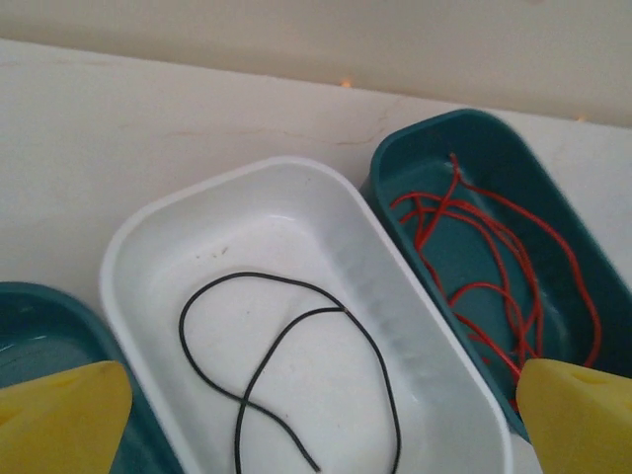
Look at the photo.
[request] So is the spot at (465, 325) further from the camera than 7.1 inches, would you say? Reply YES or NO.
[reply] YES
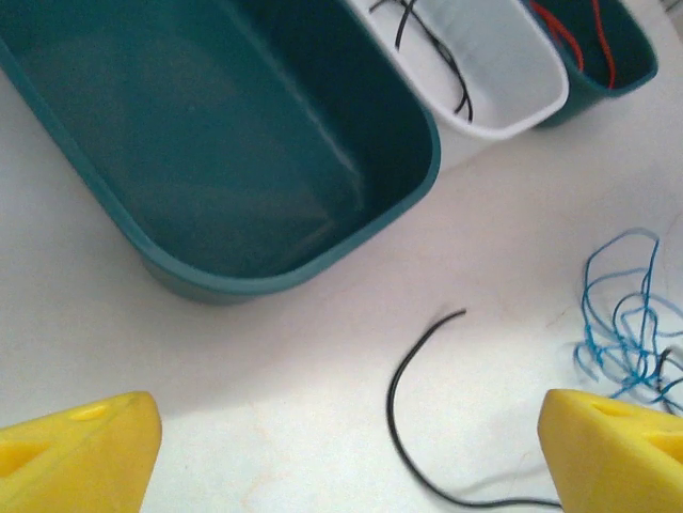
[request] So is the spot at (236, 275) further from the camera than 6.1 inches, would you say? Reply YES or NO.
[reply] YES
